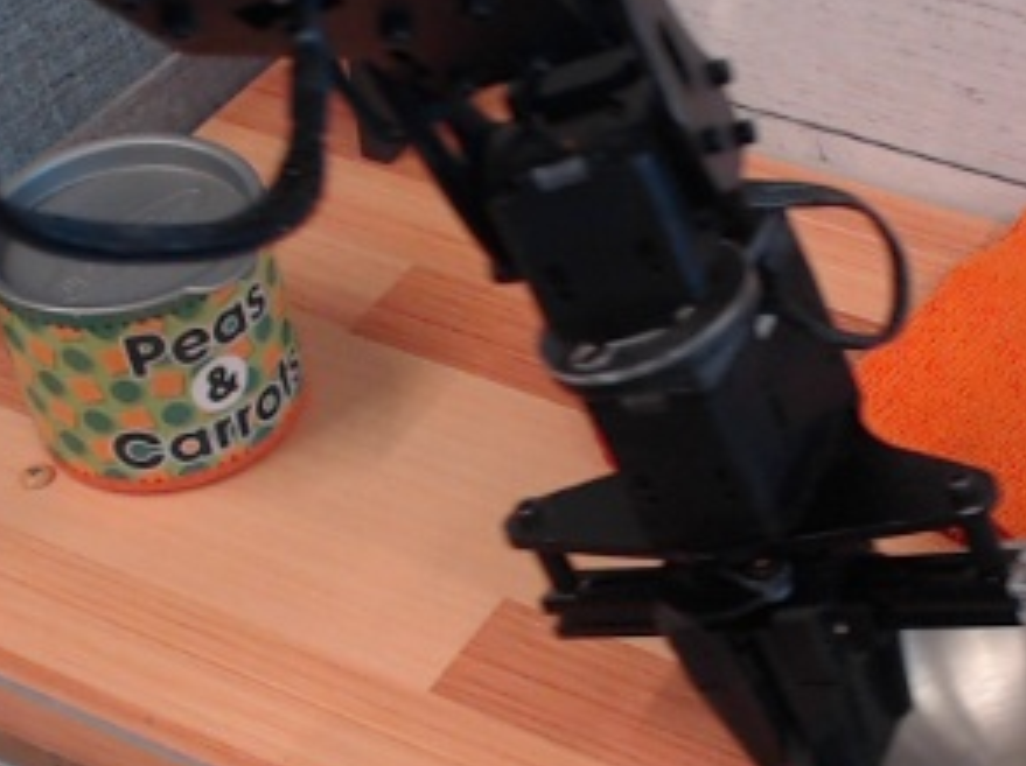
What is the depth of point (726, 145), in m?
0.364
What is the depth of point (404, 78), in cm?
33.9
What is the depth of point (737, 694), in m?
0.408
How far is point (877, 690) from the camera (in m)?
0.422
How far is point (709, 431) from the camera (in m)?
0.369
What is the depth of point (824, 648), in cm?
39.1
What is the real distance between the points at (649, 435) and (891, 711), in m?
0.087
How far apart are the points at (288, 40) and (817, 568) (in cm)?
14.1
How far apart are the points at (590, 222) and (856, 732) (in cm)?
11.5
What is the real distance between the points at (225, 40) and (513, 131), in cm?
7.3
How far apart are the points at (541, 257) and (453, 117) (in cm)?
2.9
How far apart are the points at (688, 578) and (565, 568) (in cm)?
3.0
